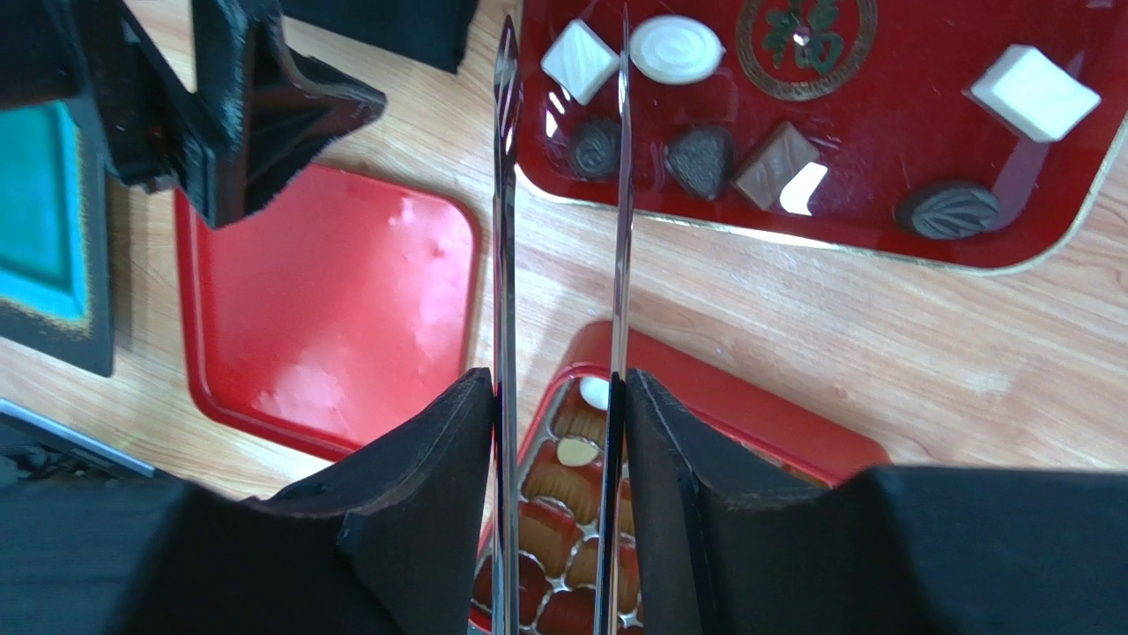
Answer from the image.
Input: Checking: how far is the dark red tray at 899,129 from my camera right now?
Output: 24.1 cm
Input: What's the depth to the white cube at 1027,89?
Output: 21.5 cm
Input: How long is the white cube at 1027,89, as best you can tell?
Output: 3.7 cm
